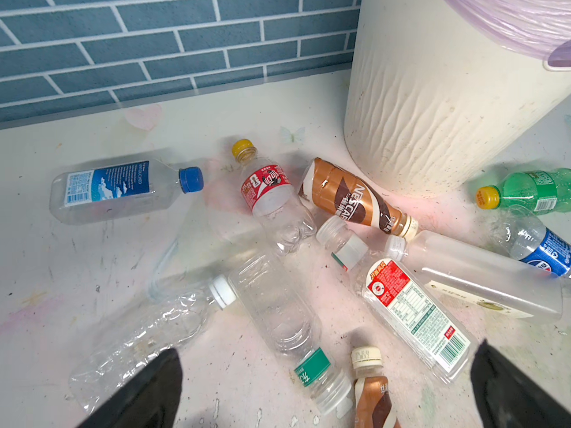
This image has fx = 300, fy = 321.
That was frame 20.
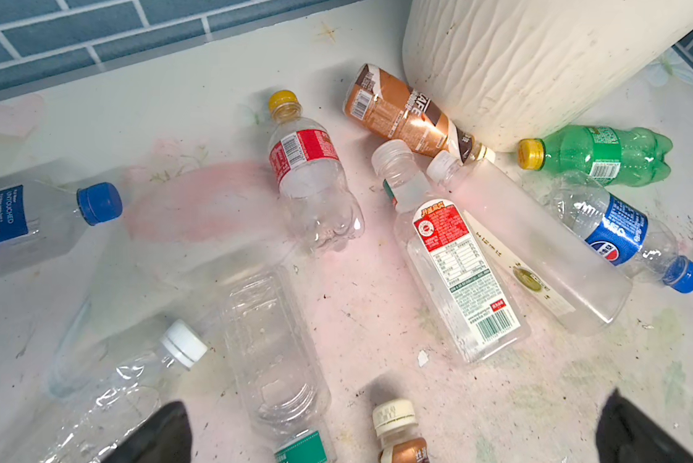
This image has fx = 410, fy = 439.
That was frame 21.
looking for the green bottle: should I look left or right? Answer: right
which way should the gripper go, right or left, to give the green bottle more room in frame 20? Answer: left
